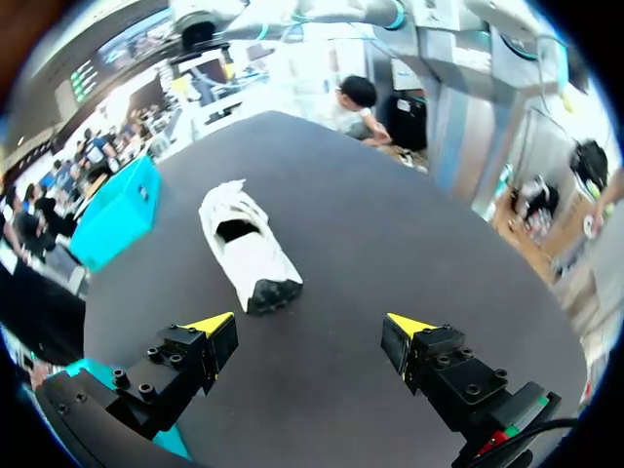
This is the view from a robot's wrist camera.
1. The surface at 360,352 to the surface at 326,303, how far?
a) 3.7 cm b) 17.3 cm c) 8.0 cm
c
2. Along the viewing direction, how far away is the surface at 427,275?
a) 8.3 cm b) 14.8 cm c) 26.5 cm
c
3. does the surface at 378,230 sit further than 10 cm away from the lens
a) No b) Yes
b
